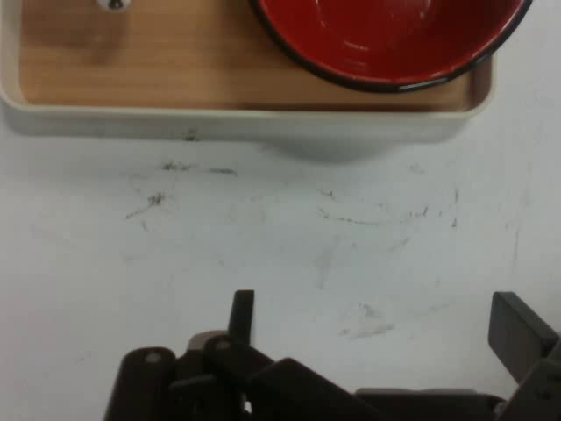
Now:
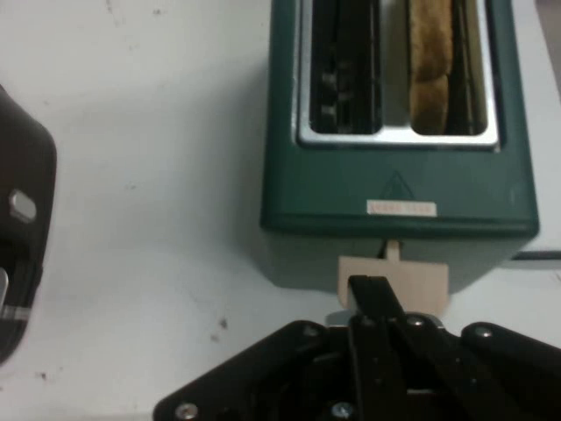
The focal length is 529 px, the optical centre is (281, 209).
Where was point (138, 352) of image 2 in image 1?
out of view
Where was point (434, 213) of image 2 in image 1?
out of view
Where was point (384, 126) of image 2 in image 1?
out of view
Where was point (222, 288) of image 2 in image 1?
out of view
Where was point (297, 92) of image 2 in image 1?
out of view
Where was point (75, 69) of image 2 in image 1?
out of view
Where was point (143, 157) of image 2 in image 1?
out of view
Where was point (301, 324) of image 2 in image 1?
on the gripper
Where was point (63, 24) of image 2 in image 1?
out of view
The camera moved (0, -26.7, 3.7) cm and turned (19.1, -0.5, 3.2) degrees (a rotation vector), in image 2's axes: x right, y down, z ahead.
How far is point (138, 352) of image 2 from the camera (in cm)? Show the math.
Same point in image 1: out of view, so can't triangulate
Estimated depth ≈ 39.0 cm
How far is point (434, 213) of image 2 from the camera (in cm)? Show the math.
Same point in image 1: out of view, so can't triangulate
Estimated depth ≈ 23.6 cm
